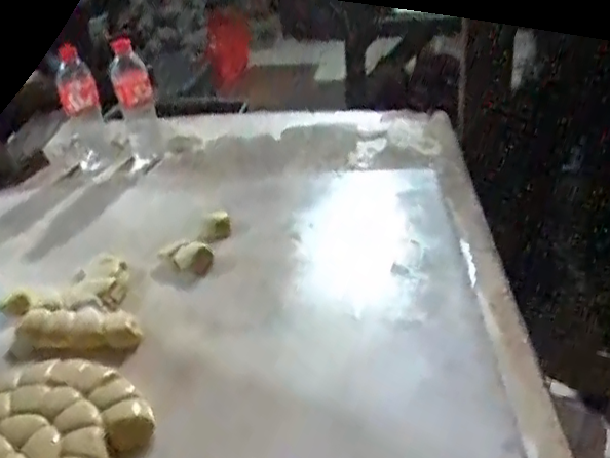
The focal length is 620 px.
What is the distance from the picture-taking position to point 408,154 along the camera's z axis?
1.101 m

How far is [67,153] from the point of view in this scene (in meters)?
1.173

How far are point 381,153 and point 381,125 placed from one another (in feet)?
0.711

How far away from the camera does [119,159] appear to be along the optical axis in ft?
3.848

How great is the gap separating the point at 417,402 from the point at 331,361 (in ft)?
0.380

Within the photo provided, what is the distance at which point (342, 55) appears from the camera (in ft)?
6.964

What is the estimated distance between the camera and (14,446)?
61.3 cm

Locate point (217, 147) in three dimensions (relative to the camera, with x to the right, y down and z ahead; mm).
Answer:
(-167, -156, 1185)

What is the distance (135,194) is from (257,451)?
2.024 ft

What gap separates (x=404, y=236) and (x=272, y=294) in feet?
1.140

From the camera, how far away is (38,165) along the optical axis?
1.188m

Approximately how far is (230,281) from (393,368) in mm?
263

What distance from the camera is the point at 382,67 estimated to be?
193.2 cm

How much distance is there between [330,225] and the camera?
3.835 ft

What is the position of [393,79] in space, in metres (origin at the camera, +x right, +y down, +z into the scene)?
(0.275, -0.462, 1.923)

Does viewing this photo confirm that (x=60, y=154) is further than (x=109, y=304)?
Yes

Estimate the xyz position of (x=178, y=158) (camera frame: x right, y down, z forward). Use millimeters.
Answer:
(-241, -134, 1182)

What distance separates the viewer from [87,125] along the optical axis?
1154 millimetres

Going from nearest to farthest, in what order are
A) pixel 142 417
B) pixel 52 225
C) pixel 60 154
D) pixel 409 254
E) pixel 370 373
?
pixel 142 417 < pixel 370 373 < pixel 409 254 < pixel 52 225 < pixel 60 154

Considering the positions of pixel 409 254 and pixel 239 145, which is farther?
pixel 239 145

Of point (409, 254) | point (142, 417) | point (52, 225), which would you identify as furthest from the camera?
point (52, 225)

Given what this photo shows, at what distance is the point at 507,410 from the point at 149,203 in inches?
29.86

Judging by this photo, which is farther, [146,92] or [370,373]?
[146,92]
